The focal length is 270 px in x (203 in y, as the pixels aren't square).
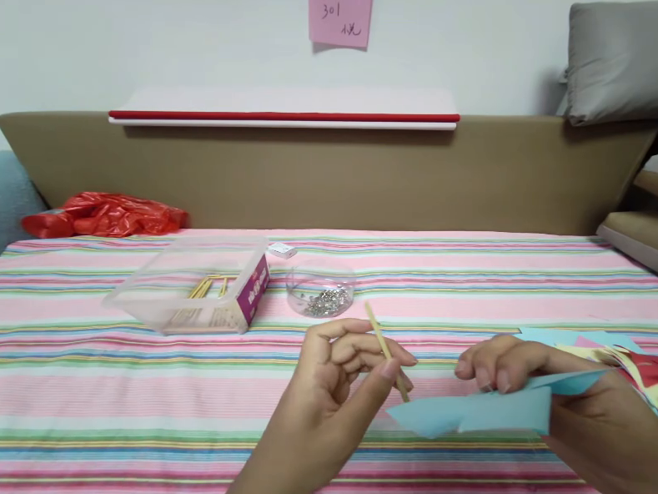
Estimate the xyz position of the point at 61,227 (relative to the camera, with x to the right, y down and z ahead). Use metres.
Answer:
(-0.685, -0.066, 0.768)

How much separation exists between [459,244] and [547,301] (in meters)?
0.247

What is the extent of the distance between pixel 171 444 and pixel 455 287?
47.6cm

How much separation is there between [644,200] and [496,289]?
610 mm

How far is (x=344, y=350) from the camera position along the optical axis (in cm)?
18.9

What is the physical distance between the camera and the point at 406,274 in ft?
1.722

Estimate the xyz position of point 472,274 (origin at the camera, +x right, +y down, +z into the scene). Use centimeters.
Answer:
(29.4, 7.6, 51.5)

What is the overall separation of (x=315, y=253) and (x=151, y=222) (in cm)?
47.1

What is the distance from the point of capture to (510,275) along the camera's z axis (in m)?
0.508

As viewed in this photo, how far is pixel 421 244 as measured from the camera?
0.630 metres

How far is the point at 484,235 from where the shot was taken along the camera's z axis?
657 mm

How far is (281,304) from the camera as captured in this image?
1.549ft

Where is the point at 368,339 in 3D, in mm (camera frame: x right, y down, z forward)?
(30, 90, 190)

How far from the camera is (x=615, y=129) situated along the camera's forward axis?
554 millimetres

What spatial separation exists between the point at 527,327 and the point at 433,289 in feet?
0.528

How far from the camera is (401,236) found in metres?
0.664

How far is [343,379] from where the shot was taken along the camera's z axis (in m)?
0.194
